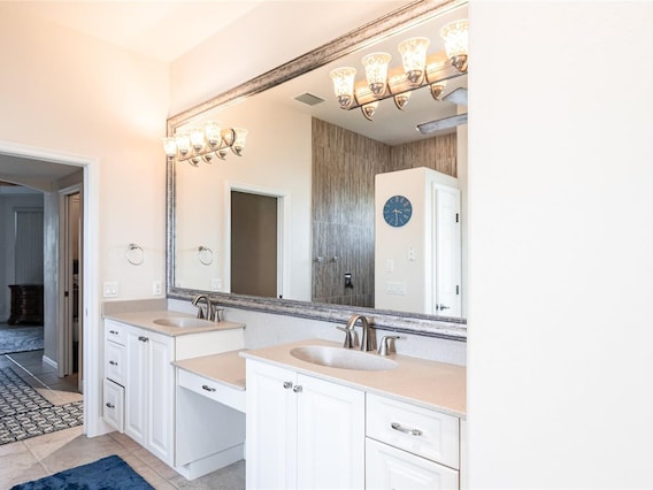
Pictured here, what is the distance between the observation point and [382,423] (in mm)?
1517

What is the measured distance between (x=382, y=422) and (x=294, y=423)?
45 centimetres

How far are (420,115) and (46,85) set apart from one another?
8.66ft

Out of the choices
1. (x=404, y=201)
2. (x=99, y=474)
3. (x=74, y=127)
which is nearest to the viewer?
(x=404, y=201)

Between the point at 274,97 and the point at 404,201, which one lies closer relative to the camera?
the point at 404,201

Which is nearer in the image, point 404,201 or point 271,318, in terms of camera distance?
point 404,201

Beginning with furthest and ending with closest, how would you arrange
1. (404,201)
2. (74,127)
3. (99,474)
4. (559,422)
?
1. (74,127)
2. (99,474)
3. (404,201)
4. (559,422)

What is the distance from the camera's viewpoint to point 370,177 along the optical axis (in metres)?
2.23

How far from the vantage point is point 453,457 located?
135 centimetres

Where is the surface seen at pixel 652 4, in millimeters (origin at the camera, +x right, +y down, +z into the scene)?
(444, -328, 584)

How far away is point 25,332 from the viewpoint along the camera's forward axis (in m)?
7.15

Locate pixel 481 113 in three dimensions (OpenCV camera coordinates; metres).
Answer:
(0.27, -0.23, 0.75)

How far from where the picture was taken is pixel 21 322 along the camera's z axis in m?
7.94

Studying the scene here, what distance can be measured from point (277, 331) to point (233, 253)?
2.34 feet

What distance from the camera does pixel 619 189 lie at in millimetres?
603

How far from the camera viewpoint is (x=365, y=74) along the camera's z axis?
7.35ft

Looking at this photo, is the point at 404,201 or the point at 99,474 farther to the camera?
the point at 99,474

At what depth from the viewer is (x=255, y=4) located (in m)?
2.81

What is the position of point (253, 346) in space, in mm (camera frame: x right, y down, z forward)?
(-482, 671, 2843)

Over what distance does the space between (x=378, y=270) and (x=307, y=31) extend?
1.45 metres

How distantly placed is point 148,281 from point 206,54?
72.4 inches

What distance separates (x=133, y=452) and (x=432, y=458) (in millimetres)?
2306

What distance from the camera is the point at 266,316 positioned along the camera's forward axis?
109 inches
